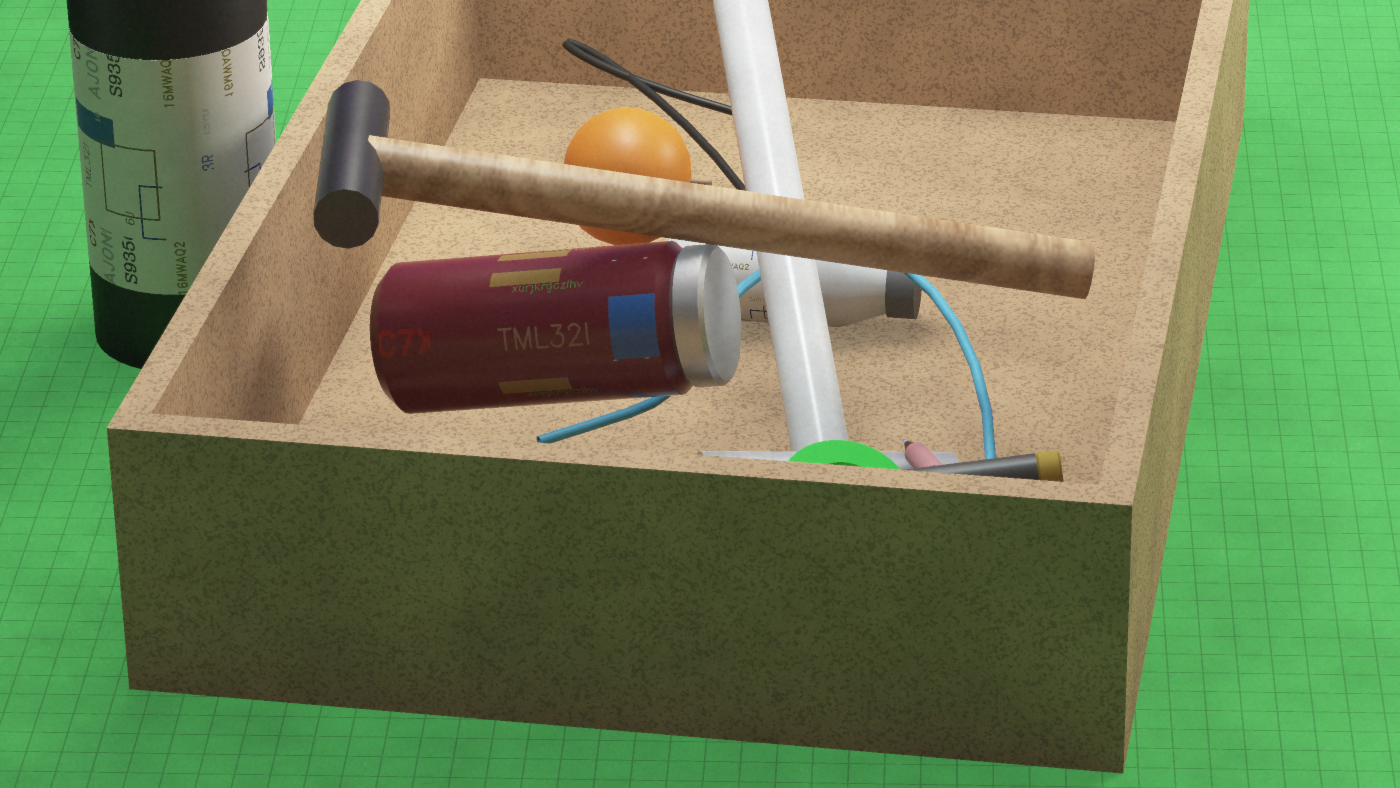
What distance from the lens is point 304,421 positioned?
2.088 m

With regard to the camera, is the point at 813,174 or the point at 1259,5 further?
the point at 1259,5

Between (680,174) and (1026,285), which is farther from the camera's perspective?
(680,174)

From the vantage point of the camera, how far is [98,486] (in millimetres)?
2046

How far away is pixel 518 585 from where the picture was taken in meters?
1.844

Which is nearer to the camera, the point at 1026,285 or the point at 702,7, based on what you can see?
the point at 1026,285

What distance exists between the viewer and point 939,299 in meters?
2.077

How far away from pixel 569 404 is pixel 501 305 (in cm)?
11.7

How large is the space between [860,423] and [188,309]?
32.0 centimetres

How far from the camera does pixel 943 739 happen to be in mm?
1843

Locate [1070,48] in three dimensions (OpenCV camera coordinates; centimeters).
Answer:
(18.3, -17.1, 233.7)

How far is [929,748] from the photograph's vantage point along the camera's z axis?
1.846m

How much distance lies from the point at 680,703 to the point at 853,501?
119mm

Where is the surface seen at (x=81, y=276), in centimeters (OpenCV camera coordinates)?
(-29.0, -5.5, 222.2)

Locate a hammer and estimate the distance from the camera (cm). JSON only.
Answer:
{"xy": [662, 208], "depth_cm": 197.9}

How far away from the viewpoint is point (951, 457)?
1.997m

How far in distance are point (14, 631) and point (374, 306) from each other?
209 millimetres

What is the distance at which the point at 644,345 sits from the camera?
197.5cm
